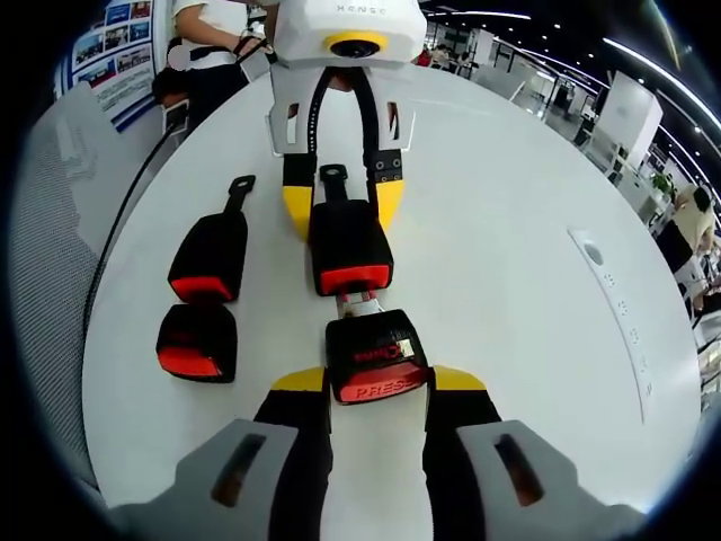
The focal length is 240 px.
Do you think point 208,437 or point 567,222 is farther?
point 567,222

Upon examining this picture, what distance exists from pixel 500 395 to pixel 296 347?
0.441 feet

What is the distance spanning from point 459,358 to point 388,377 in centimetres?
5.9

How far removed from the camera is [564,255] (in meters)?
0.206

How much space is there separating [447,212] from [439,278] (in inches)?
3.12

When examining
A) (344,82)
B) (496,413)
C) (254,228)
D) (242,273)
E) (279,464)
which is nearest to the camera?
(279,464)

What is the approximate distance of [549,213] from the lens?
0.807ft

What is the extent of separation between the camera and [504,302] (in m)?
0.165

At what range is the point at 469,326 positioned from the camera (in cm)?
15.2

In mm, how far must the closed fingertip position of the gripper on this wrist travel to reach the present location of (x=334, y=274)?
64

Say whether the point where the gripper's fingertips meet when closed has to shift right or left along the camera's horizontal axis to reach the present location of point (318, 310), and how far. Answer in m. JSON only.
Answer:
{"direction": "left", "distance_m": 0.037}

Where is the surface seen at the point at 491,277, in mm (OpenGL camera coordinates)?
(100, -7, -177)

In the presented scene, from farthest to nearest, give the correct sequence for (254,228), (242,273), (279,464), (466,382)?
(254,228), (242,273), (466,382), (279,464)

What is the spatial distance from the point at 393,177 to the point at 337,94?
1.476 ft

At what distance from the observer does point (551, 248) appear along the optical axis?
0.683 ft

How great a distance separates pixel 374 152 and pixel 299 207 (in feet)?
0.204

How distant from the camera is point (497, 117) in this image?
0.474m

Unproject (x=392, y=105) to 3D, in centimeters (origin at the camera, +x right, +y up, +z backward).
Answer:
(1.5, 10.5, -12.8)

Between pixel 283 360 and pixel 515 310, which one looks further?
pixel 515 310

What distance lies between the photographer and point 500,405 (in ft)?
0.391

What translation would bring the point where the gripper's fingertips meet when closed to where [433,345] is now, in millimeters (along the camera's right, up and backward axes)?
(37, 13, -17)

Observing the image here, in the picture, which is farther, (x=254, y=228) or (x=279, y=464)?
(x=254, y=228)

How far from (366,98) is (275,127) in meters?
0.060

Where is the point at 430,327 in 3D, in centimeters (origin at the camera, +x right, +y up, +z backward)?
(4.0, -3.8, -15.0)

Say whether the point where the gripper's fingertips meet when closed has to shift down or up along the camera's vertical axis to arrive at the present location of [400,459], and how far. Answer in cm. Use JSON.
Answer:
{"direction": "down", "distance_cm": 4.3}

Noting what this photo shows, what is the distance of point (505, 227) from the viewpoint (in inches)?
8.48

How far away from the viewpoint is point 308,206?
0.154 m
